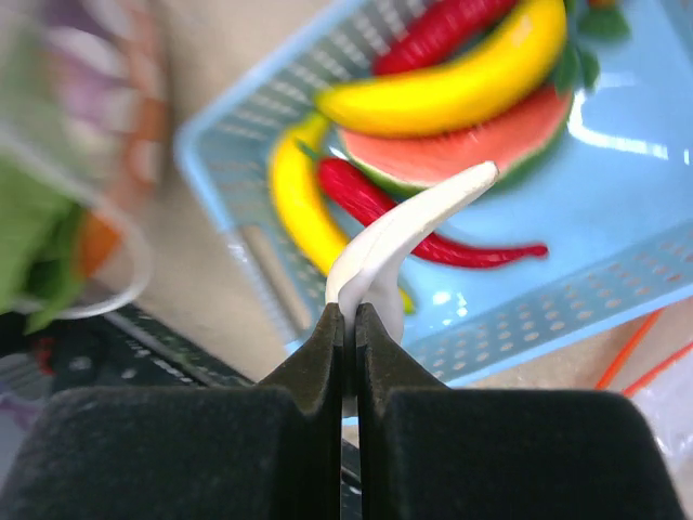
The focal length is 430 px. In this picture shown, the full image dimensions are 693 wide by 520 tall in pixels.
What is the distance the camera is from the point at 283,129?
0.315m

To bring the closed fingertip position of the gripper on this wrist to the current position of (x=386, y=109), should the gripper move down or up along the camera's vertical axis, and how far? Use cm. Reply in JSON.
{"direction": "up", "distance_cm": 11.1}

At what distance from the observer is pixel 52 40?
25.0 cm

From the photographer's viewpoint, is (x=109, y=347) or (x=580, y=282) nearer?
(x=580, y=282)

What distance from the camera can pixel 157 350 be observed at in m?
0.406

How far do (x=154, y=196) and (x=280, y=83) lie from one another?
0.183 m

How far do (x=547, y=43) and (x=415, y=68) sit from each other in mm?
74

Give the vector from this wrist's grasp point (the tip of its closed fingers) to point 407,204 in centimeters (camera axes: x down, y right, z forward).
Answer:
(-3.8, 2.1, 0.4)

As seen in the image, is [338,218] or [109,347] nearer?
[338,218]

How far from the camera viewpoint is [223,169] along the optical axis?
0.906 ft

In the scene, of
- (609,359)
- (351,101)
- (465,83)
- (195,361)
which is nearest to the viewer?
(465,83)

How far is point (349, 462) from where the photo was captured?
0.368 m

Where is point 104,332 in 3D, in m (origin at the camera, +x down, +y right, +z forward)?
(0.065, -0.245, 0.414)

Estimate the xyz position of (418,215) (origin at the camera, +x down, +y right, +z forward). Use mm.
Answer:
(-18, 23, 151)

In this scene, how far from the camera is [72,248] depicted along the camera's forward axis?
9.46 inches

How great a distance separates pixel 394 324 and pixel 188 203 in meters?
0.263

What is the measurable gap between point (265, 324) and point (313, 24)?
23.4 centimetres

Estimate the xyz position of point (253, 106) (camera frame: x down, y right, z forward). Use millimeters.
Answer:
(-98, -61, 261)

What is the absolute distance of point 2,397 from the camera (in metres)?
0.466

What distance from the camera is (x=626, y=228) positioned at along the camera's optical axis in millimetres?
270

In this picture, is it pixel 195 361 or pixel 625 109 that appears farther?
pixel 195 361

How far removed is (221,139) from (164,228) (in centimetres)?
13.7

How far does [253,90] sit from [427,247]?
145mm

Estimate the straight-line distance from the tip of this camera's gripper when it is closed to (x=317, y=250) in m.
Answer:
0.150

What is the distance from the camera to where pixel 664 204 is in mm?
261

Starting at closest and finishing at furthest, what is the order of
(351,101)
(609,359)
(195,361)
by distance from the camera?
(351,101) → (609,359) → (195,361)

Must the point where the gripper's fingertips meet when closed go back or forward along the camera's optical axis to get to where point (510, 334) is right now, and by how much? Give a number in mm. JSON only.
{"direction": "forward", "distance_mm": 104}
